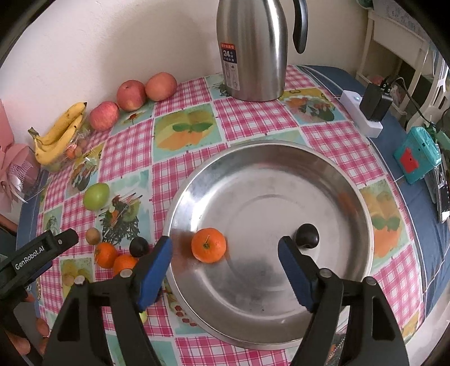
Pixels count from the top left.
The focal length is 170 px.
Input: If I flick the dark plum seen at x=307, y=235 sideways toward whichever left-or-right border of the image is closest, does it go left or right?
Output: right
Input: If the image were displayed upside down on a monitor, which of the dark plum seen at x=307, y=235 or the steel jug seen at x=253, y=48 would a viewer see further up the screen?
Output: the dark plum
